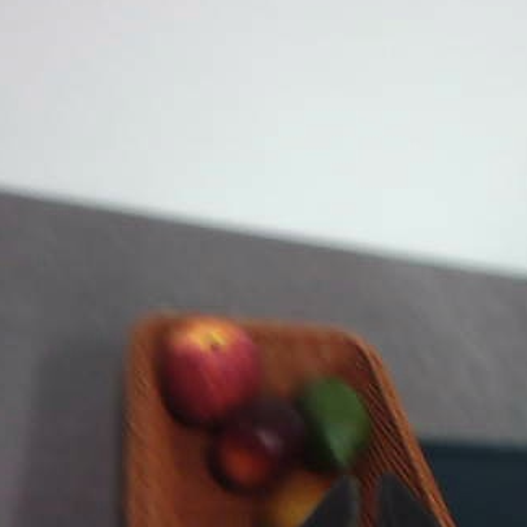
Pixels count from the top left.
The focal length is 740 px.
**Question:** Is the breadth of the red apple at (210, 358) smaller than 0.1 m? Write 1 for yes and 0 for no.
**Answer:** 1

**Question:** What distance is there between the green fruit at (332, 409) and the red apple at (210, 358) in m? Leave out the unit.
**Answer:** 0.093

